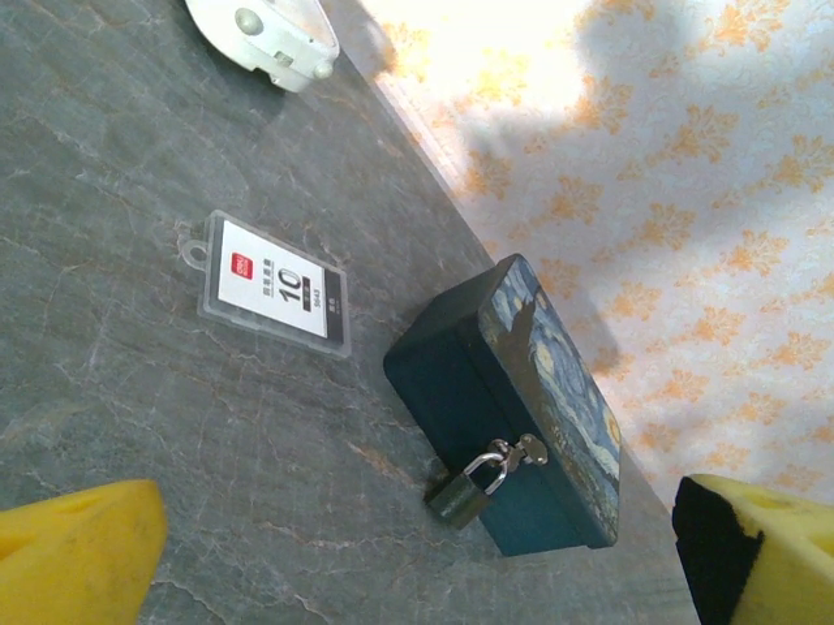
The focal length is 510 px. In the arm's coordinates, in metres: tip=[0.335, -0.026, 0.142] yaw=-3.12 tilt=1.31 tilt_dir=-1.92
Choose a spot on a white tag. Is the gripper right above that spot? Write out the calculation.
White tag: at (273, 283)
Spot straight below the gripper: (79, 588)
Offset right in the picture ≈ 0.034 m
Offset up in the picture ≈ 0.143 m
Picture right, in the arm's axes = (cos(yaw), sin(yaw)) = (cos(-3.12), sin(-3.12)) = (-1.000, -0.022)
Picture up, in the arm's axes = (-sin(yaw), cos(yaw)) = (0.022, -1.000)
Move = offset right · picture right + offset up · picture up = 0.034 · (-1.000, -0.022) + 0.143 · (0.022, -1.000) = (-0.031, -0.144) m
Goal = tip + move = (0.335, -0.026) + (-0.031, -0.144) = (0.304, -0.170) m
Distance to move = √((-0.031)² + (-0.144)²) = 0.147 m
Lined up (within 0.02 m)? 0.147 ≥ 0.02, so no
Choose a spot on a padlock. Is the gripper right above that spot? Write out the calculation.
Padlock: at (464, 491)
Spot straight below the gripper: (79, 588)
Offset right in the picture ≈ 0.180 m
Offset up in the picture ≈ 0.074 m
Picture right, in the arm's axes = (cos(yaw), sin(yaw)) = (cos(-3.12), sin(-3.12)) = (-1.000, -0.022)
Picture up, in the arm's axes = (-sin(yaw), cos(yaw)) = (0.022, -1.000)
Move = offset right · picture right + offset up · picture up = 0.180 · (-1.000, -0.022) + 0.074 · (0.022, -1.000) = (-0.178, -0.078) m
Goal = tip + move = (0.335, -0.026) + (-0.178, -0.078) = (0.157, -0.104) m
Distance to move = √((-0.178)² + (-0.078)²) = 0.194 m
Lined up (within 0.02 m)? 0.194 ≥ 0.02, so no
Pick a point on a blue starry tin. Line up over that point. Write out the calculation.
Blue starry tin: at (521, 391)
Spot straight below the gripper: (79, 588)
Offset right in the picture ≈ 0.165 m
Offset up in the picture ≈ 0.115 m
Picture right, in the arm's axes = (cos(yaw), sin(yaw)) = (cos(-3.12), sin(-3.12)) = (-1.000, -0.022)
Picture up, in the arm's axes = (-sin(yaw), cos(yaw)) = (0.022, -1.000)
Move = offset right · picture right + offset up · picture up = 0.165 · (-1.000, -0.022) + 0.115 · (0.022, -1.000) = (-0.162, -0.119) m
Goal = tip + move = (0.335, -0.026) + (-0.162, -0.119) = (0.173, -0.145) m
Distance to move = √((-0.162)² + (-0.119)²) = 0.201 m
Already lined up (within 0.02 m)? 0.201 ≥ 0.02, so no
